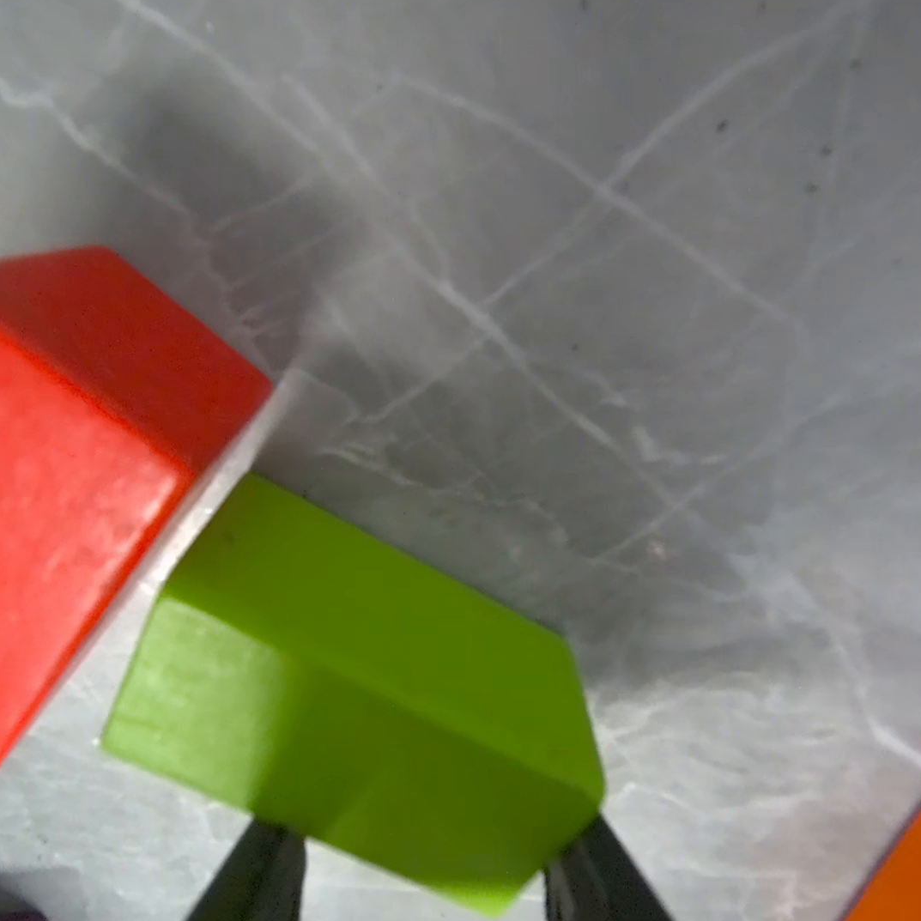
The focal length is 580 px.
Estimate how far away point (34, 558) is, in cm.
6.4
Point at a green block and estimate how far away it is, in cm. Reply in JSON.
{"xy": [340, 692], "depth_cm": 7.1}
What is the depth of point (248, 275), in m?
0.08
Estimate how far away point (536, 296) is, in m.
0.08
